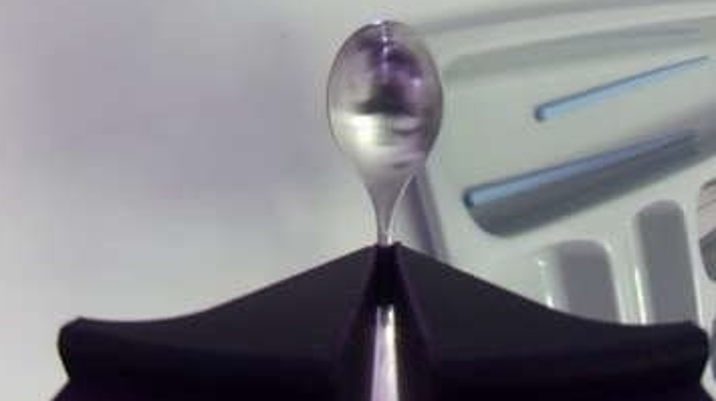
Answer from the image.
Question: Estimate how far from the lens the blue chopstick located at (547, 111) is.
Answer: Roughly 8.5 inches.

